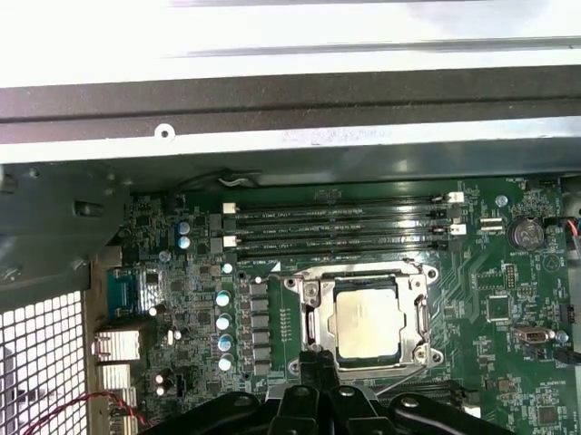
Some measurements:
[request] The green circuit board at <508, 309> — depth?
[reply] About 24.1cm
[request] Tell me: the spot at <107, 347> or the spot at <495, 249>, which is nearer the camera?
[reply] The spot at <107, 347>
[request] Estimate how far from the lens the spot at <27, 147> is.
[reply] About 8.8cm
